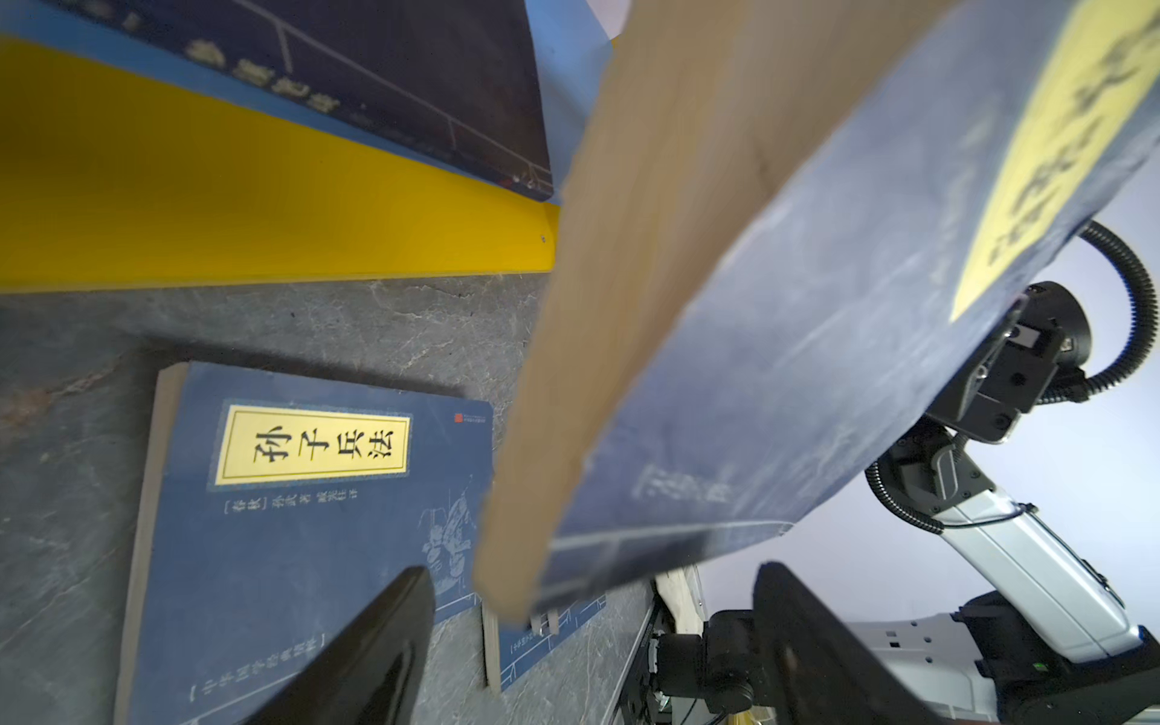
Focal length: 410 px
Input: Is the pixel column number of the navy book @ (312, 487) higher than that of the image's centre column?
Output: No
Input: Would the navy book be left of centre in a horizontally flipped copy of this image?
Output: No
